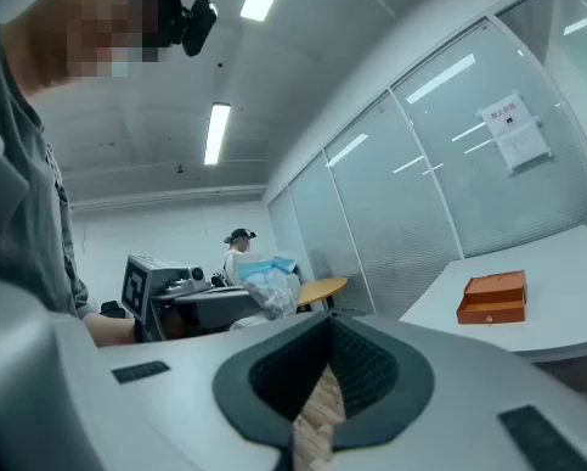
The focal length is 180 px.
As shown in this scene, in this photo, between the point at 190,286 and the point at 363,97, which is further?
the point at 363,97

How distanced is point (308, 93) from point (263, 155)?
72.55 inches

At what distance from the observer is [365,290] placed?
6.573 feet

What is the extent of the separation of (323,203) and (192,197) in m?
2.595

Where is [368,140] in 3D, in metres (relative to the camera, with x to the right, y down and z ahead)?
(0.728, -0.945, 1.565)

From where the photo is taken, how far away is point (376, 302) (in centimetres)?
189.6

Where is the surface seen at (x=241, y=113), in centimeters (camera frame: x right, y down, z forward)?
(-96.3, -202.9, 274.4)

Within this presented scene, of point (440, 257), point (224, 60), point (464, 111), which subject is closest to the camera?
point (464, 111)

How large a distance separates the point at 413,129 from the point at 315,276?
7.843 ft

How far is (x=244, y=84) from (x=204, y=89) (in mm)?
605

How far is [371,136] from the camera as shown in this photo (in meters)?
1.535

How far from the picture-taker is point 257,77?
2109mm

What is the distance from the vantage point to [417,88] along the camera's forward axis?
1.003m

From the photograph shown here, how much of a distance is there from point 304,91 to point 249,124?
4.040 feet

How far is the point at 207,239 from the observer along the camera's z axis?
3558mm

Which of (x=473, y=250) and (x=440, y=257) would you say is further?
(x=440, y=257)

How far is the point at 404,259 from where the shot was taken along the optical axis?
59.14 inches

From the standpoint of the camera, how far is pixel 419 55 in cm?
85.6

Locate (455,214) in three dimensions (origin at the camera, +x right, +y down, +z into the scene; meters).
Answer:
(1.193, -0.131, 1.034)

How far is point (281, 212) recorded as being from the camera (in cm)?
349.6

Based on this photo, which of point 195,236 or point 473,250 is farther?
point 195,236

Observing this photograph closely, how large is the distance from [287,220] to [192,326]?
3.176 m

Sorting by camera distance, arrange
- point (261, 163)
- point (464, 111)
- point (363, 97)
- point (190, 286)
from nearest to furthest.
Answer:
point (190, 286)
point (464, 111)
point (363, 97)
point (261, 163)
